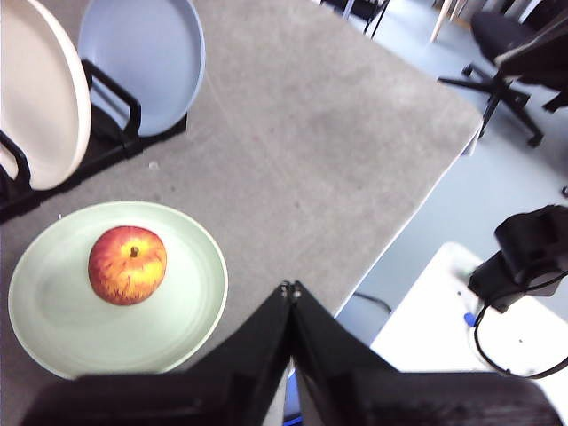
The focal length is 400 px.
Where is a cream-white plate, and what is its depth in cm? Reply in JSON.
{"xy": [46, 102], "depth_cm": 42.3}
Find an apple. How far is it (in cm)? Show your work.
Pixel: (127, 257)
Opposite edges: (127, 226), (127, 304)
Size in pixels = 304 − 226 = 78 px
True size ≈ 7.4 cm
Distance = focal length × true size ÷ size in pixels = 400 × 7.4 ÷ 78 = 37.9 cm
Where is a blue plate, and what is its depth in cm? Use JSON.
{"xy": [146, 43], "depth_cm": 51.5}
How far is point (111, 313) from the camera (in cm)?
40.2
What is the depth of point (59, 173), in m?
0.42
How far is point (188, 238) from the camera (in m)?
0.46
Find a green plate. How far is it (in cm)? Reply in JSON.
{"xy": [77, 335], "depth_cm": 38.1}
